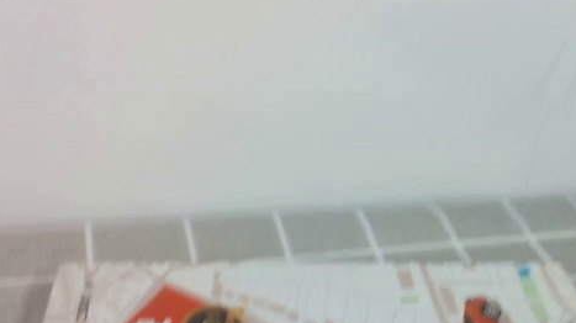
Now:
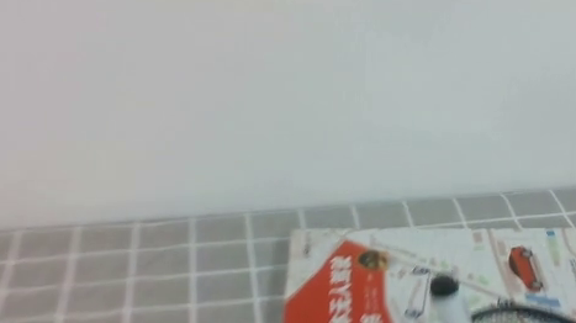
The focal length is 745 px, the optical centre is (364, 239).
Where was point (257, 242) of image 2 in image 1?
out of view
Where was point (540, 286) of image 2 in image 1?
out of view
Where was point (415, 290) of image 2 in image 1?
out of view
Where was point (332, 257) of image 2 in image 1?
[134, 321]
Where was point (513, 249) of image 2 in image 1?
[468, 302]
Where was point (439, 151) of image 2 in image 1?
[337, 130]
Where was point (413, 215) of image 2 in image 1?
[291, 236]
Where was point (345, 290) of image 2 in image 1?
out of view
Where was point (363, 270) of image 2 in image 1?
out of view
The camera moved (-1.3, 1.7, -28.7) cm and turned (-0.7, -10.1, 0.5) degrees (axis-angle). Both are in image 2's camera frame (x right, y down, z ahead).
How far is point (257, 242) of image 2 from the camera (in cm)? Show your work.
Same point in image 1: out of view, so can't triangulate
Estimated depth ≈ 66.8 cm
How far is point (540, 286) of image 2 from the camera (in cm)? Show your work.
Same point in image 1: out of view, so can't triangulate
Estimated depth ≈ 59.1 cm
